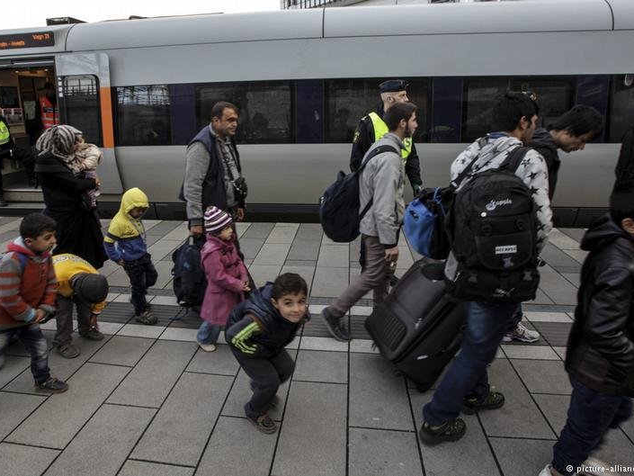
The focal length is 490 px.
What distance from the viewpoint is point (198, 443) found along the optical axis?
2.69 m

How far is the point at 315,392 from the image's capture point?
10.4 ft

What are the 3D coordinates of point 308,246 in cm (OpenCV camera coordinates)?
(-12, 12, 654)

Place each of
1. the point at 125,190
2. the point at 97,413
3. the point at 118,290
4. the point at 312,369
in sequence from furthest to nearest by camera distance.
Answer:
1. the point at 125,190
2. the point at 118,290
3. the point at 312,369
4. the point at 97,413

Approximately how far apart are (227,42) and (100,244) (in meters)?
4.08

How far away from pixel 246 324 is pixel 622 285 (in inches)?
66.3

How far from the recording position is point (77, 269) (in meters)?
3.53

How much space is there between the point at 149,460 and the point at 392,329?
1.59 m

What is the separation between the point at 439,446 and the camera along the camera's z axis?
268cm

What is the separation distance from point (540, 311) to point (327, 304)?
1900 mm

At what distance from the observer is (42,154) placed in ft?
12.4

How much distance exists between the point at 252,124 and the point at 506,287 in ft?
18.8

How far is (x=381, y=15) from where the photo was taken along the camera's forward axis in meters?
6.80

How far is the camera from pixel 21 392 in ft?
10.3

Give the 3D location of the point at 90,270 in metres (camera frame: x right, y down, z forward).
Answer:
(-1.68, 0.24, 3.60)

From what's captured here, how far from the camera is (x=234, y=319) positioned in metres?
2.69

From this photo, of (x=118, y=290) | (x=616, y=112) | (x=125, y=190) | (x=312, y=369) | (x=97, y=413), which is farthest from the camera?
(x=125, y=190)

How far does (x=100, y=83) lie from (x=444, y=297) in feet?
22.1

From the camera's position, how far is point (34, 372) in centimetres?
311

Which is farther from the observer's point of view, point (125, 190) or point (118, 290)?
point (125, 190)

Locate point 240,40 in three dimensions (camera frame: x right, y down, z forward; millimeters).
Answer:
(-1098, -2819, 7030)

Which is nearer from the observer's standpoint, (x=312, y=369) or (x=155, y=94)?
(x=312, y=369)

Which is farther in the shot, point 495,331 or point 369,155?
point 369,155
